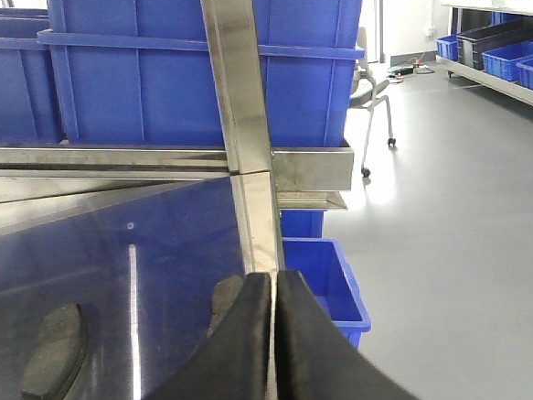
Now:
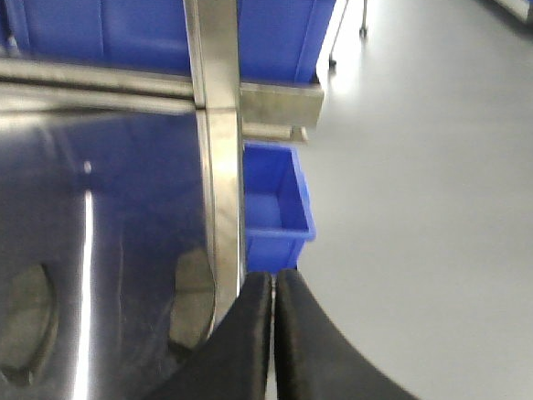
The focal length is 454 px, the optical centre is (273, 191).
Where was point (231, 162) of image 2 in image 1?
[267, 209]
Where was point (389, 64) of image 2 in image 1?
[423, 167]
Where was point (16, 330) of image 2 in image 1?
[44, 360]
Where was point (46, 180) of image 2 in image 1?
[86, 239]
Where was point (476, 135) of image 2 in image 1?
[529, 221]
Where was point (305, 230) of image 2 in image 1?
[359, 320]
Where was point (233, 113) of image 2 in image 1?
[266, 173]
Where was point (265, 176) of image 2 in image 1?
[310, 273]
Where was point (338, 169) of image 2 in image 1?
[387, 268]
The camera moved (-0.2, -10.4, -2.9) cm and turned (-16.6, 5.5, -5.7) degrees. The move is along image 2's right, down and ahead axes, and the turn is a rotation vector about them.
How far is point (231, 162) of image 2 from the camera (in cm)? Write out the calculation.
Match in image 1: (267, 209)
Lens distortion: small
Corrected for the turn = (267, 209) rotated by (16.6, -5.5, 5.7) degrees = (227, 72)
Disparity in y = 72 - 162 = -90 px
Pixels from centre = 72 - 191 = -119 px
Depth = (focal length * move down - pixels from centre * move ahead) / disparity = (454 * (-10.4) - (-119) * (-2.9)) / (-90) = (-4721.6 - 345.1) / (-90) = -5066.7 / (-90) = 56.3 cm
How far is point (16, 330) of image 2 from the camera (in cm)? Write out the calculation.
Match in image 1: (44, 360)
Lens distortion: small
Corrected for the turn = (44, 360) rotated by (16.6, -5.5, 5.7) degrees = (-8, 201)
Disparity in y = 201 - 330 = -129 px
Pixels from centre = 201 - 191 = 10 px
Depth = (focal length * move down - pixels from centre * move ahead) / disparity = (454 * (-10.4) - 10 * (-2.9)) / (-129) = (-4721.6 - (-29)) / (-129) = -4692.6 / (-129) = 36.4 cm
